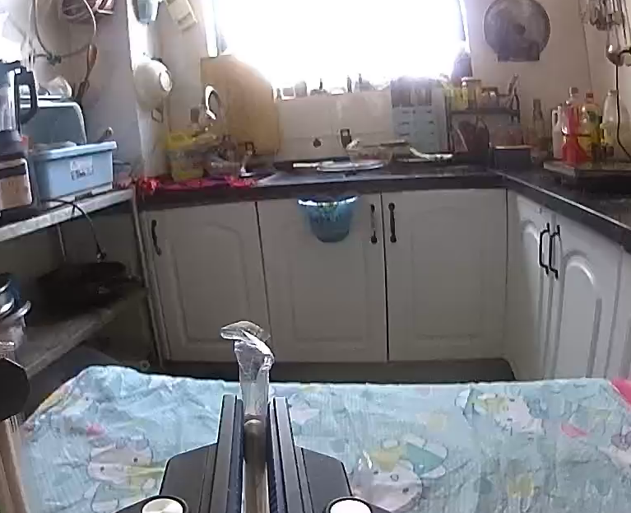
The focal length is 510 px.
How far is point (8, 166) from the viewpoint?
109.3 cm

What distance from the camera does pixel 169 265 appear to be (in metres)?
1.752

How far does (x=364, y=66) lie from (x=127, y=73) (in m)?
1.001

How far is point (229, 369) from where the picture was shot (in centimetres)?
178.7

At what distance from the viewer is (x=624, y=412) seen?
0.474 metres

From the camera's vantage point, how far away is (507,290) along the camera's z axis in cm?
160.9

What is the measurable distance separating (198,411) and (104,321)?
990 mm

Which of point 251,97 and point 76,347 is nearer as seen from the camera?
point 76,347

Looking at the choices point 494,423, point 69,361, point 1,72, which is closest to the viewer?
point 494,423

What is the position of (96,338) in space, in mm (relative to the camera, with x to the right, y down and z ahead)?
(-737, 275, 1581)

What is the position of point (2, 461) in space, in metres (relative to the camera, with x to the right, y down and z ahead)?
(-0.097, 0.064, 0.126)

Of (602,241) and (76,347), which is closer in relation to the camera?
(602,241)

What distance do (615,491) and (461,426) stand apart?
0.189 m

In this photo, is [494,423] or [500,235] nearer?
[494,423]

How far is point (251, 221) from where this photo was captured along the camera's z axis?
167.1 cm

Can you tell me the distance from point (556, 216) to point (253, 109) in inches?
55.67

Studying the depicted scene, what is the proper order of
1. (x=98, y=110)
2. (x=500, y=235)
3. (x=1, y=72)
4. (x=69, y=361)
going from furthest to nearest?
1. (x=98, y=110)
2. (x=500, y=235)
3. (x=69, y=361)
4. (x=1, y=72)

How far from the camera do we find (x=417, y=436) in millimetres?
504

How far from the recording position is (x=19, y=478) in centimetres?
12.6

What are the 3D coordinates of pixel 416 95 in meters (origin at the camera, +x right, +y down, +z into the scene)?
(0.434, -0.672, 2.025)

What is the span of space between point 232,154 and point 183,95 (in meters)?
0.398

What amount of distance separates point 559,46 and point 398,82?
28.97 inches

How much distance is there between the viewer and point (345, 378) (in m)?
1.694
